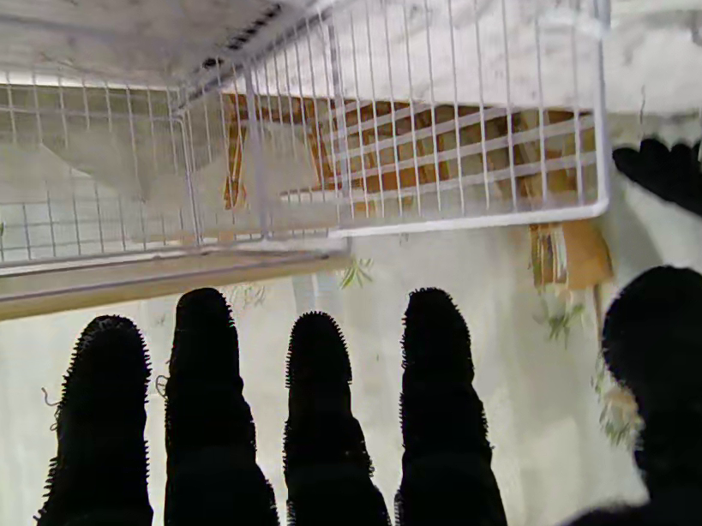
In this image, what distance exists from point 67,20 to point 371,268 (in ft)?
1.910

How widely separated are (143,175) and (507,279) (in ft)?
2.309

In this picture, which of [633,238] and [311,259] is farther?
[633,238]

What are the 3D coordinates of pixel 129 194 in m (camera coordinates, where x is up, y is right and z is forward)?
(0.096, -0.313, 0.647)

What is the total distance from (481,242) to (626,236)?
1.638 ft

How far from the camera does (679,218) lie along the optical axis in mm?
1247

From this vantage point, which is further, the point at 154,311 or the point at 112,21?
the point at 154,311

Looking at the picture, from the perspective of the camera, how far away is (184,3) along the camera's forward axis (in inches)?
12.01

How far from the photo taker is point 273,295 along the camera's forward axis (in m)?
0.732

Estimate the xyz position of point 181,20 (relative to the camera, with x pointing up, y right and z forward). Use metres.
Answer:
(0.175, -0.123, 0.330)

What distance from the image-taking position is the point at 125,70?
415 millimetres

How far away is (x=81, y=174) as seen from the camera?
62.1 cm

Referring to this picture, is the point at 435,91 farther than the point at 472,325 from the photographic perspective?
No

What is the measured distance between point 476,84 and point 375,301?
0.386 m

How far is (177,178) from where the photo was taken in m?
0.679

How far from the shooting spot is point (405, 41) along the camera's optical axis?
0.408 metres

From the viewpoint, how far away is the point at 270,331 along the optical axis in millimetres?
722
